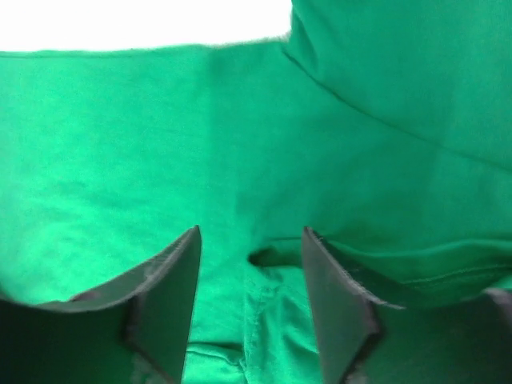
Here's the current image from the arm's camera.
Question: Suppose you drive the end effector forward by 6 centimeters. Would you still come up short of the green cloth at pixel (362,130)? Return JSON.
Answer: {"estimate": false}

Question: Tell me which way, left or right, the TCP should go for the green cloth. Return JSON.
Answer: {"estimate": "right"}

